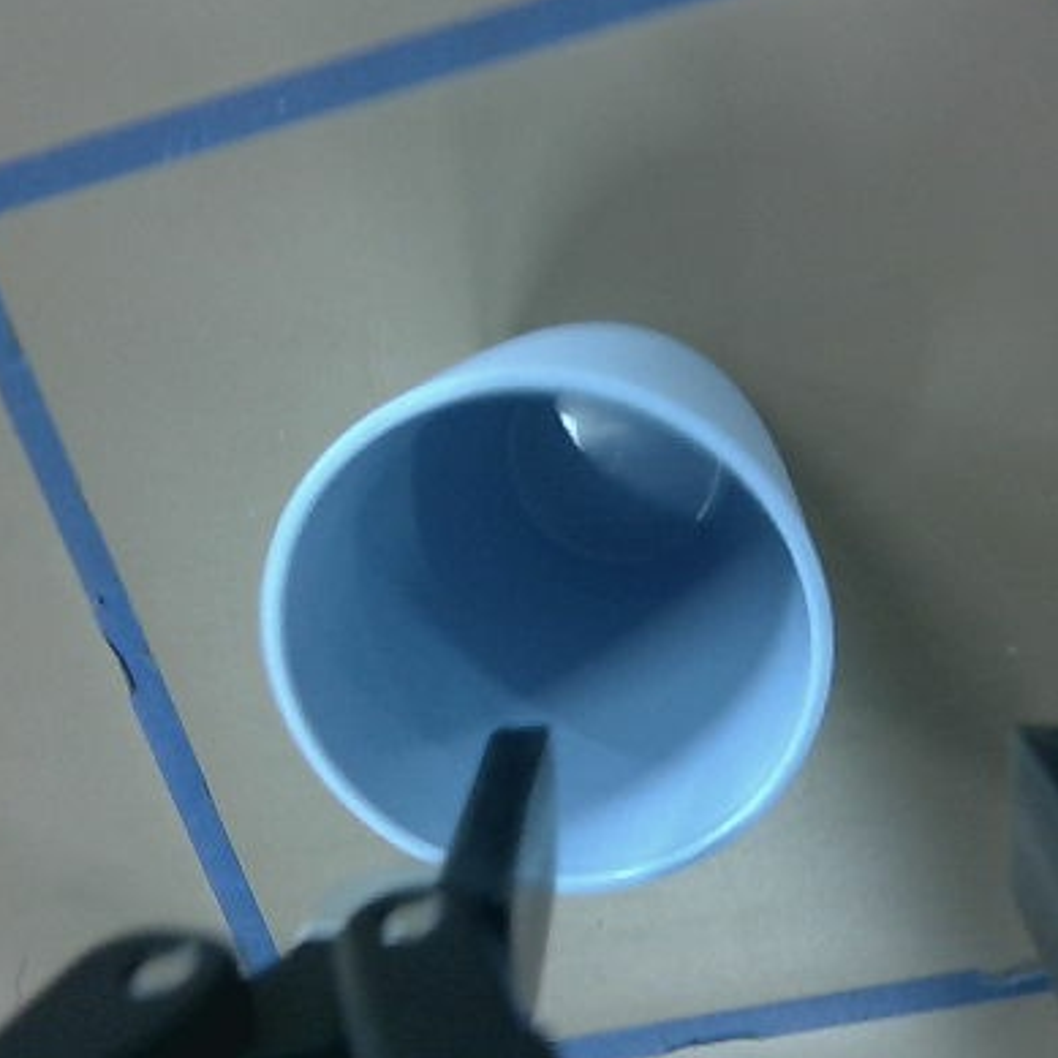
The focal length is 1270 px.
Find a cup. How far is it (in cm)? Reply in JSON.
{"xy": [558, 537], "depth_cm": 27.9}
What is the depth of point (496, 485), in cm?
26.9
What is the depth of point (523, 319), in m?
0.267
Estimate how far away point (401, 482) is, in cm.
22.5
